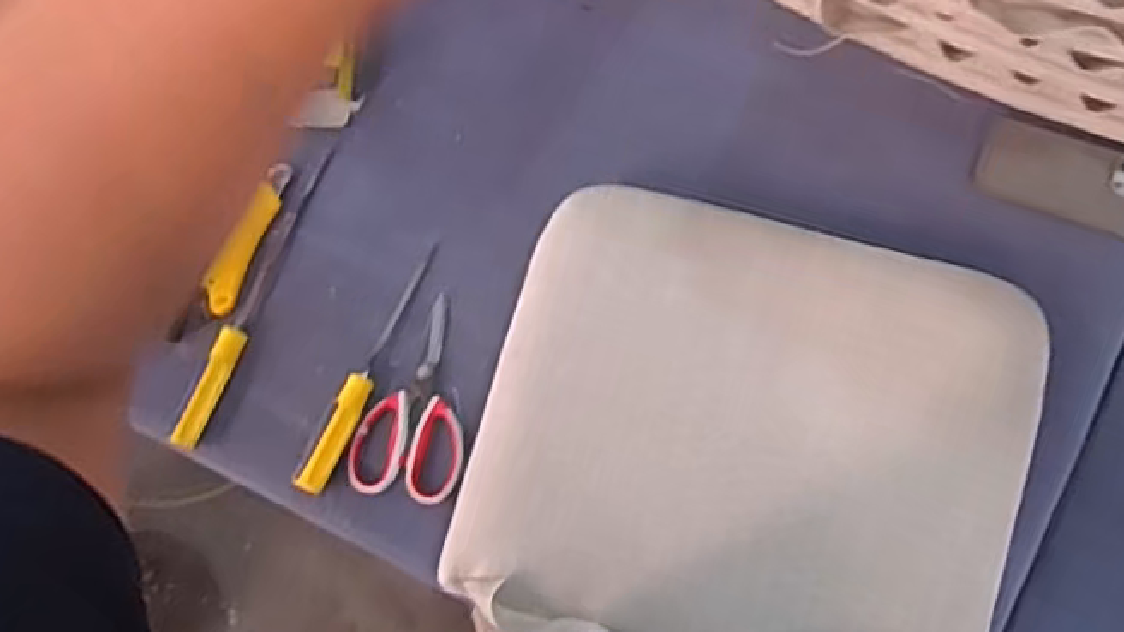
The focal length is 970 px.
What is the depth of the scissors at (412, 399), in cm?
89.4
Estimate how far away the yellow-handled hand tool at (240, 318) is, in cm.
92.2
